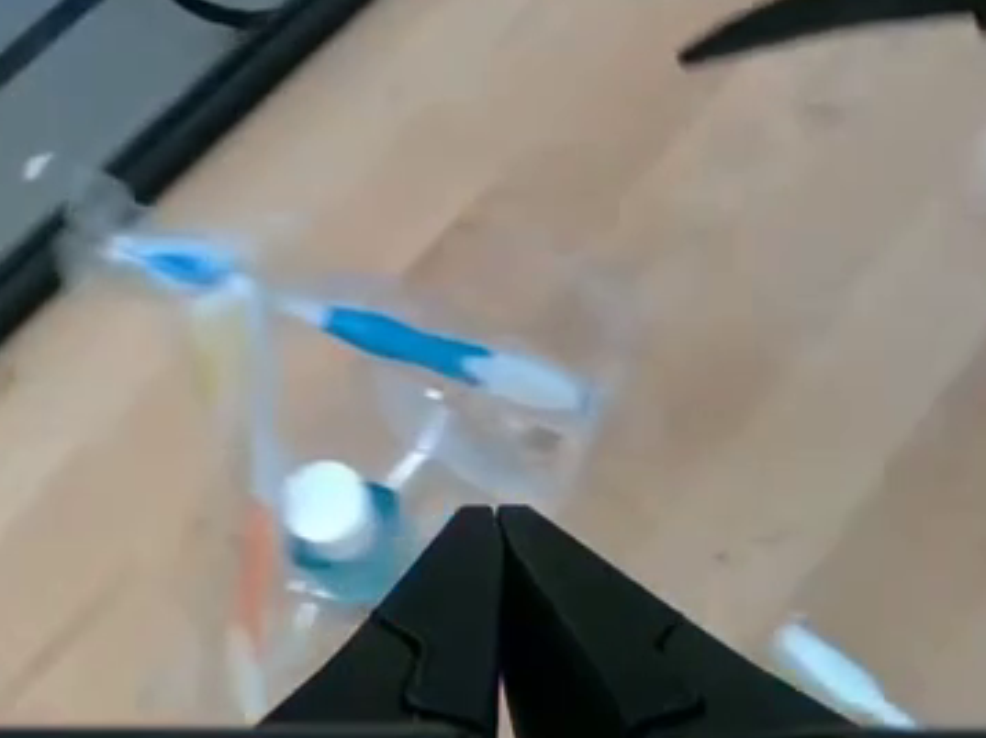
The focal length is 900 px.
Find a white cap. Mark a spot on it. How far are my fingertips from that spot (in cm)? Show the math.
Where the fingertips would meet: at (489, 536), depth ≈ 11.0 cm
White cap: at (329, 508), depth ≈ 22.9 cm
Forward = object depth - fingertip depth = 22.9 - 11.0 = 11.9 cm
Right of the fingertips ≈ -3.0 cm
Down from the fingertips ≈ 1.4 cm
Distance = √(forward² + right² + down²) = √(11.9² + (-3.0)² + 1.4²) = 12.4 cm
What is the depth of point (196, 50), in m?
1.529
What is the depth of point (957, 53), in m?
0.366
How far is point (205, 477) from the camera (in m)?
0.342
